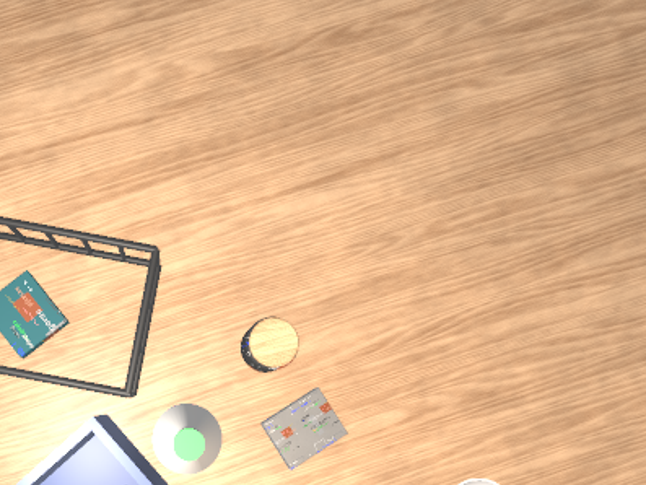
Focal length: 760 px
The distance from the camera to the spot at pixel (x=593, y=25) comes out to 120.2 cm.
The bottle seen at (x=187, y=438) is at a depth of 68.4 cm.
Out of the spot at pixel (x=88, y=477) and the spot at pixel (x=601, y=192), closest to the camera is the spot at pixel (x=88, y=477).
The spot at pixel (x=371, y=209) and the spot at pixel (x=339, y=78) are 19.3 cm apart.
The bottle seen at (x=187, y=438) lies at a distance from the spot at pixel (x=277, y=433) of about 29.8 cm.
Looking at the spot at pixel (x=537, y=155) and the spot at pixel (x=277, y=433), what sits nearer the lens is the spot at pixel (x=277, y=433).
